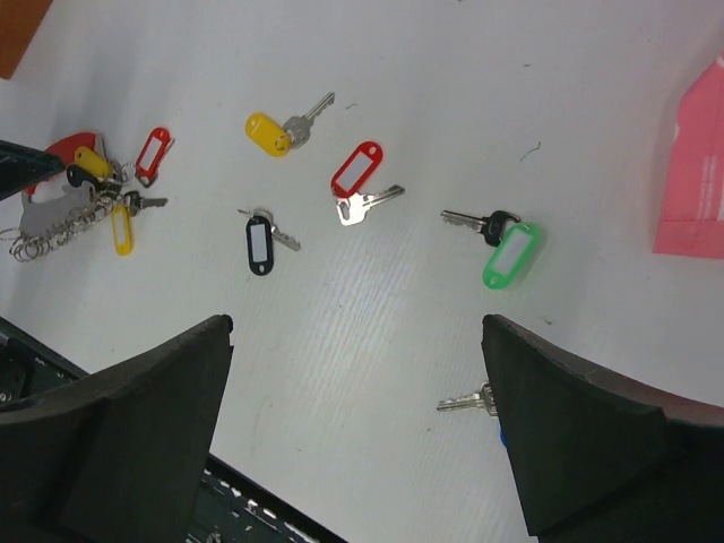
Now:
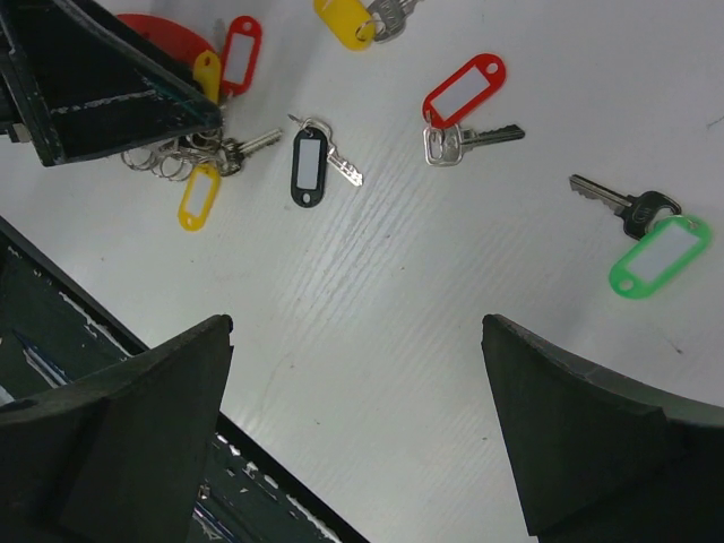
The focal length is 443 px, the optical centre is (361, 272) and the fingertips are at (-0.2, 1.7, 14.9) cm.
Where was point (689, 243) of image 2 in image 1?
[527, 241]
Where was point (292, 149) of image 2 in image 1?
[245, 234]
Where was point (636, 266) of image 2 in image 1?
[498, 265]
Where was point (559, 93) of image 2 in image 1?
[420, 158]
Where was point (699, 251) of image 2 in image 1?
[534, 245]
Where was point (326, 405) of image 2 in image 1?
[303, 432]
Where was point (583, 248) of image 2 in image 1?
[461, 261]
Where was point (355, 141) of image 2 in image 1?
[288, 219]
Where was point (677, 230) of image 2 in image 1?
[518, 233]
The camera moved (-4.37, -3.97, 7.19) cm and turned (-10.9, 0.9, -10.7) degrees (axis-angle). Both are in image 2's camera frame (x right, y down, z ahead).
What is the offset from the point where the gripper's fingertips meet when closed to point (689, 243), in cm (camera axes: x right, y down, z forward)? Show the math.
Match in image 1: (527, 241)
Lens distortion: small
With the camera's turn undone = (527, 241) rotated by (10.9, -0.9, 10.7) degrees = (534, 187)
Disparity in x = 534 − 689 = -155 px
Pixels from centre = 534 − 361 = 173 px
Depth = (focal length × move right − pixels from centre × move ahead) ÷ disparity = (443 × (-4.37) − 173 × 7.19) ÷ (-155) = (-1935.91 − 1243.87) ÷ (-155) = -3179.78 ÷ (-155) = 20.5 cm
Right of the camera ≈ 15.4 cm
Down from the camera ≈ -1.4 cm
From the fingertips = (right, down, depth) − fingertips = (15.4, -1.4, 20.5) − (-0.2, 1.7, 14.9) = (15.6, -3.1, 5.6) cm
If I closed now, would that point be between the fingertips? no
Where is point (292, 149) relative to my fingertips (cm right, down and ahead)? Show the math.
Match in image 1: (245, 234)
Lens distortion: small
With the camera's turn undone = (245, 234) rotated by (10.9, -0.9, 10.7) degrees = (250, 124)
Disparity in x = 250 − 292 = -42 px
Pixels from centre = 250 − 361 = -111 px
Depth = (focal length × move right − pixels from centre × move ahead) ÷ disparity = (443 × (-4.37) − (-111) × 7.19) ÷ (-42) = (-1935.91 − (-798.09)) ÷ (-42) = -1137.82 ÷ (-42) = 27.1 cm
Right of the camera = (x − centre x) × depth ÷ focal length = (292 − 361) × 27.1 ÷ 443 = -4.2 cm
Down from the camera = (y − centre y) × depth ÷ focal length = (149 − 272) × 27.1 ÷ 443 = -7.5 cm
From the fingertips = (right, down, depth) − fingertips = (-4.2, -7.5, 27.1) − (-0.2, 1.7, 14.9) = (-4.0, -9.2, 12.2) cm
If I closed now, would that point be between the fingertips? no
